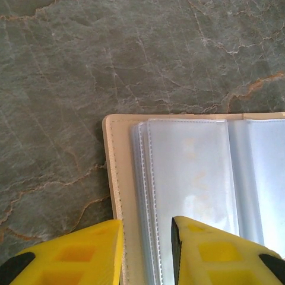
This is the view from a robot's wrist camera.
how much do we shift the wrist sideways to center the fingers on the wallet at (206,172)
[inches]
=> Close to 1.3 in right.
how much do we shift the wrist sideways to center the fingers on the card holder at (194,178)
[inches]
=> Close to 1.0 in right.
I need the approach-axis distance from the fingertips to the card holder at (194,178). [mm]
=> Around 34 mm to go.
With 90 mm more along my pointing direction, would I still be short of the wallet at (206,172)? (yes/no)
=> No.
